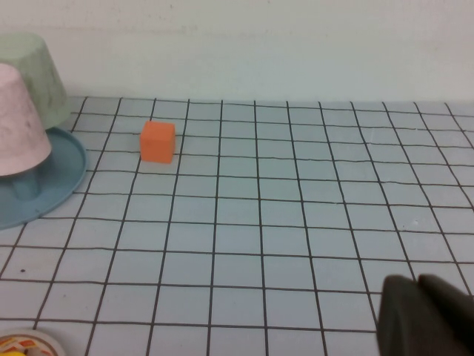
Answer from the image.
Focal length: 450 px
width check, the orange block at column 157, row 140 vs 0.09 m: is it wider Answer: No.
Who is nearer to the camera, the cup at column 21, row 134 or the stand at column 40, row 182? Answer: cup
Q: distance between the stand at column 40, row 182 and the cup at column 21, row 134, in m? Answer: 0.109
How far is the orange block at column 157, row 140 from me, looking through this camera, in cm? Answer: 53.8
